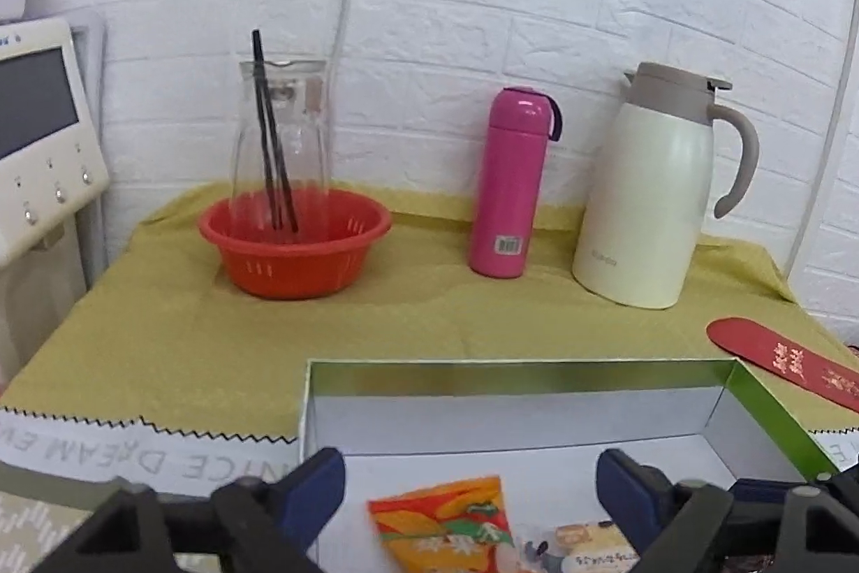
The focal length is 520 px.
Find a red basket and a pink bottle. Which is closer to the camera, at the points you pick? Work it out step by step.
Red basket: at (322, 267), depth ≈ 42.9 cm
Pink bottle: at (524, 119), depth ≈ 48.2 cm
Depths: 42.9 < 48.2
Closer to the camera: red basket
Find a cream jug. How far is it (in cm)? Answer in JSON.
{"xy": [644, 211], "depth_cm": 50.6}
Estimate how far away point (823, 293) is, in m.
0.739
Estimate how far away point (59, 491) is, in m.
0.215
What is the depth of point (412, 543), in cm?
22.7
